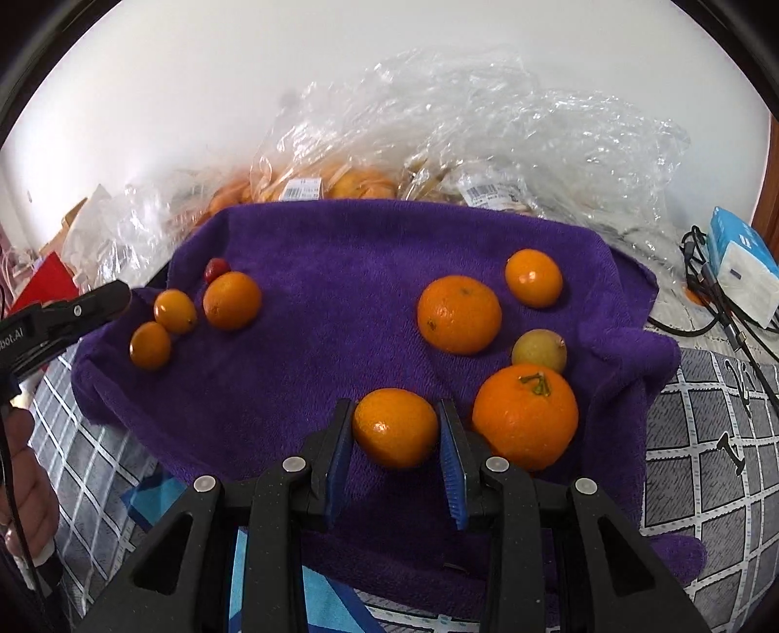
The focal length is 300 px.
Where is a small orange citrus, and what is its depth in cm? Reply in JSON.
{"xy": [458, 313], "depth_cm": 13.3}
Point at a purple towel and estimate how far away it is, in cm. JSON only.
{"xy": [342, 273], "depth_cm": 20.2}
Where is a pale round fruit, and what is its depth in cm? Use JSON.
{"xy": [545, 348], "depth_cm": 11.8}
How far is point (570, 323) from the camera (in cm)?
15.0
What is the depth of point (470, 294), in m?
0.135
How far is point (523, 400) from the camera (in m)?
0.094
